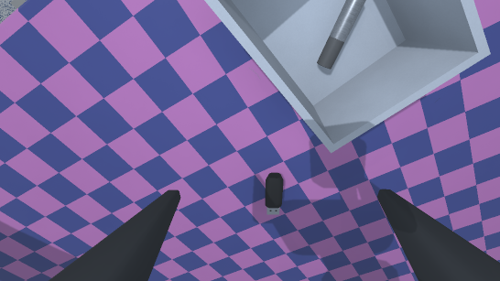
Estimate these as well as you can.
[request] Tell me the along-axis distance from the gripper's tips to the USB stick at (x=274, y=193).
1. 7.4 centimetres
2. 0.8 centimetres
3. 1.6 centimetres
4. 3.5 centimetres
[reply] 1
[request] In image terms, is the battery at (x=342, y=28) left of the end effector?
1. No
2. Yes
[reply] 1
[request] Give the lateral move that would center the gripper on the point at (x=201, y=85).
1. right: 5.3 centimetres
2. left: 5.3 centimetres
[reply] 2
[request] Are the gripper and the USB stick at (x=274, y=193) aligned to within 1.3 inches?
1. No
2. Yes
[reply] 1
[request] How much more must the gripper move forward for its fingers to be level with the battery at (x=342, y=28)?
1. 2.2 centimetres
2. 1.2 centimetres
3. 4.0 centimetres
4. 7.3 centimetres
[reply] 4
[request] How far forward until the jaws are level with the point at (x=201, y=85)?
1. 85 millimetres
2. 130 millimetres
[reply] 1
